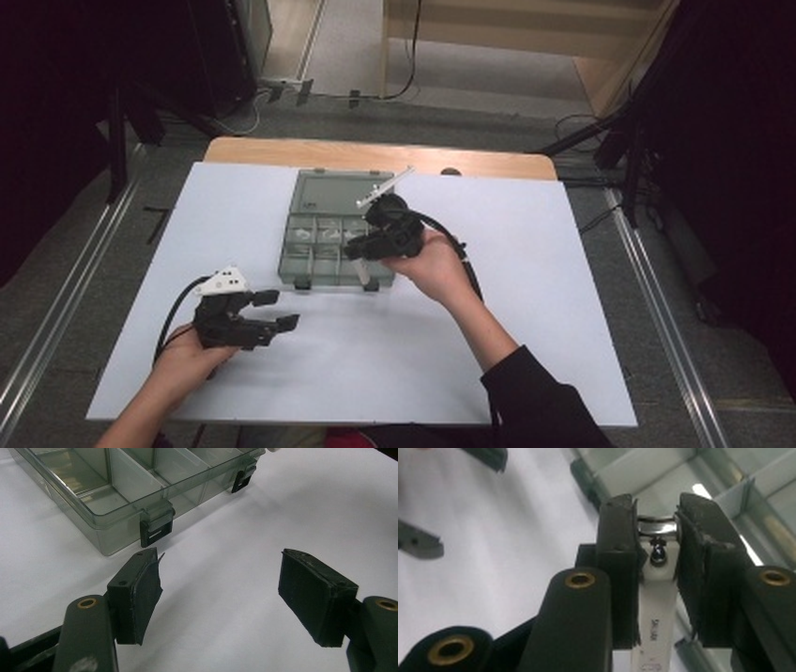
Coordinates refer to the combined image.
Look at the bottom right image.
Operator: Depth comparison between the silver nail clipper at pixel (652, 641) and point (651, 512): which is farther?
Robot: point (651, 512)
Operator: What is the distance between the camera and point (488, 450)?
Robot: 205 mm
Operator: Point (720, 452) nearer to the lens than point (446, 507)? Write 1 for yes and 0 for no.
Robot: 1
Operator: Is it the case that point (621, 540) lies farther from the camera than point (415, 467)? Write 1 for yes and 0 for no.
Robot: 0
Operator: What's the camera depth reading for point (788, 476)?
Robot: 185 mm
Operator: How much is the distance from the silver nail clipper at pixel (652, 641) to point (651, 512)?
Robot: 117 mm
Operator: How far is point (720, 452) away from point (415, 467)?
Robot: 238 mm
